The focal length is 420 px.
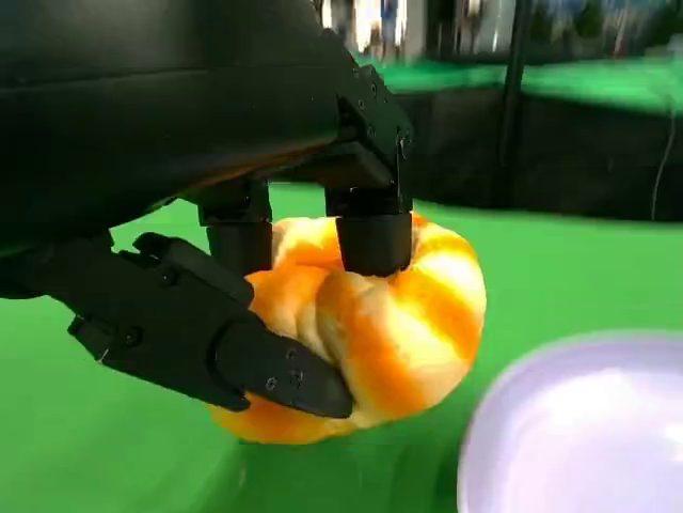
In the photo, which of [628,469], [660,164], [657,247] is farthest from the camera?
[660,164]

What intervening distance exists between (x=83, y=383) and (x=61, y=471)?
59 millimetres

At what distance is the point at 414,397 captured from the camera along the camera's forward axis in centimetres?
12.8

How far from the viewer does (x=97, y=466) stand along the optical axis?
181 mm

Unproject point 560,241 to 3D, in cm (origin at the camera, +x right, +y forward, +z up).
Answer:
(18.0, 35.2, 1.4)

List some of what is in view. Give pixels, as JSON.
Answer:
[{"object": "bread", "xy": [395, 321]}]

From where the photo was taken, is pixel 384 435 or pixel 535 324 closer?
pixel 384 435

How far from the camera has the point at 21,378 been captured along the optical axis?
0.775 ft

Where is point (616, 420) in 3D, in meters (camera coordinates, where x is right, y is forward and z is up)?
(0.115, 0.178, -0.070)

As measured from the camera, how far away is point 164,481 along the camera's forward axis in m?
0.172

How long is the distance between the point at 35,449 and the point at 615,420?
0.259 m

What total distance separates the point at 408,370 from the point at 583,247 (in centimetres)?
27.9

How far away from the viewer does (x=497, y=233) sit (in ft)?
1.228

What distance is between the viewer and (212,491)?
16.7cm

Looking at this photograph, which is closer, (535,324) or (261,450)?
(261,450)

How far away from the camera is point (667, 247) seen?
331 mm

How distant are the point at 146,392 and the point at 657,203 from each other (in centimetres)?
78.0

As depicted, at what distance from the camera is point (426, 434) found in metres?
0.186
